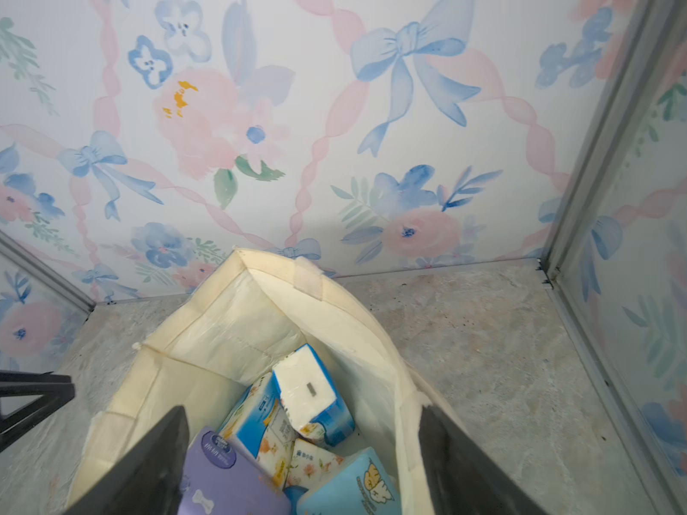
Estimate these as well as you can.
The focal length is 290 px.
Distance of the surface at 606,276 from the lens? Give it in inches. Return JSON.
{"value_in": 19.0}
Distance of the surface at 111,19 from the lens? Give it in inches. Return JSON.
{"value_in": 13.7}
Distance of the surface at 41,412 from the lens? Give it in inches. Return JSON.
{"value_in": 10.3}
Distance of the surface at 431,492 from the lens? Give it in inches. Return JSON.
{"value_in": 3.5}
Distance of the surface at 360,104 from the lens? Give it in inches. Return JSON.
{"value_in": 16.8}
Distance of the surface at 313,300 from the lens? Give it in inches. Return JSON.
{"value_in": 12.2}
